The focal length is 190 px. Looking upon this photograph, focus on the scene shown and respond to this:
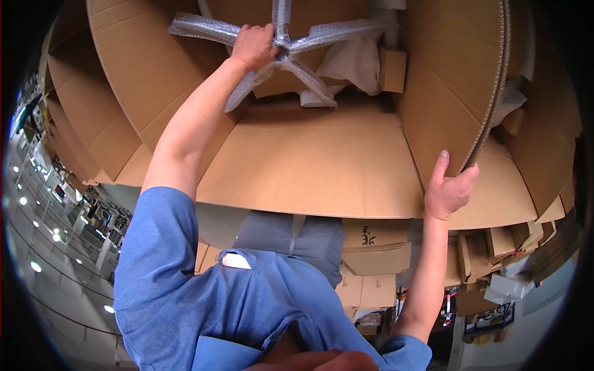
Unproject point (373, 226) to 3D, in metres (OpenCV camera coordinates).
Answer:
(0.658, 0.384, 1.521)

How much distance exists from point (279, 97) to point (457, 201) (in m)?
0.814

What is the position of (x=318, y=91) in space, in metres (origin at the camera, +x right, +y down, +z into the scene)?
(0.064, -0.275, 0.537)

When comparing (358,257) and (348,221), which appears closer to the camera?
(358,257)

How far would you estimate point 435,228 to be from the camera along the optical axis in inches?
10.92

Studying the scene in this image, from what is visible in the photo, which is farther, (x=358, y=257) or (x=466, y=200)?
(x=358, y=257)

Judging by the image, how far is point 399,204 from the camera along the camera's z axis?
40.3 cm

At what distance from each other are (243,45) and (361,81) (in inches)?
17.35

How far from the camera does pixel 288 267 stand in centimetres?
33.0

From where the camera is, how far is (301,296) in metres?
0.255

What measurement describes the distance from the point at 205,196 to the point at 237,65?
363mm

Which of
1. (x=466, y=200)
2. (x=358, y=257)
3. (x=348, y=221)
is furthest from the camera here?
(x=348, y=221)

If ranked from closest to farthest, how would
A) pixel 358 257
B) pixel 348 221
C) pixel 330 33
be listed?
1. pixel 330 33
2. pixel 358 257
3. pixel 348 221

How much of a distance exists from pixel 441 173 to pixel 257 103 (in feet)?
2.671

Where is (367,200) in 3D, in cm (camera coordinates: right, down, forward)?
(16.5, 4.6, 42.8)

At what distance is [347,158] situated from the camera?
53.1cm

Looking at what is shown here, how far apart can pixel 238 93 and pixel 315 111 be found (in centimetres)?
31.9

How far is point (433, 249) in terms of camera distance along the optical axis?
27.1cm

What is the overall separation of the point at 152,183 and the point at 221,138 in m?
0.497

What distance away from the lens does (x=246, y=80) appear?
1.564 feet

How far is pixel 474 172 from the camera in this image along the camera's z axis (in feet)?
0.717

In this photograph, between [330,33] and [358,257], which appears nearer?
[330,33]

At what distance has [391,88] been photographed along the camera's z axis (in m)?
0.498
